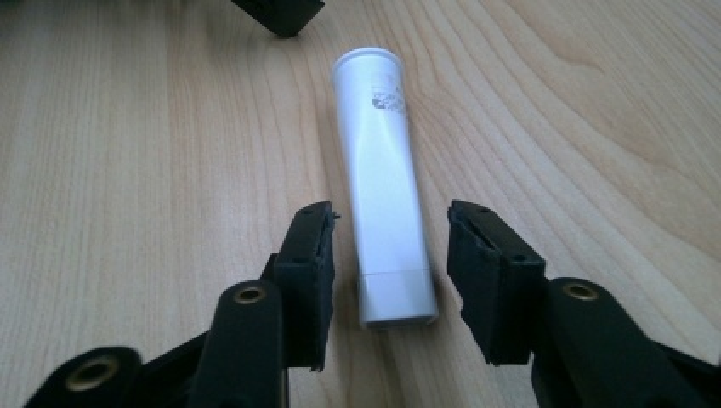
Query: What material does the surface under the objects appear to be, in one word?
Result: wood
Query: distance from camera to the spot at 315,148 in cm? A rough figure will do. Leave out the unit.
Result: 14
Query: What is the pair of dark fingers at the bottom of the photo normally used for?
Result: gripping objects
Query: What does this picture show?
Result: A slim white tube-shaped object lies on a flat surface, with black mechanical parts on either side of it.
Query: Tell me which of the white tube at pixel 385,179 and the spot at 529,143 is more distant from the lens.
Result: spot at 529,143
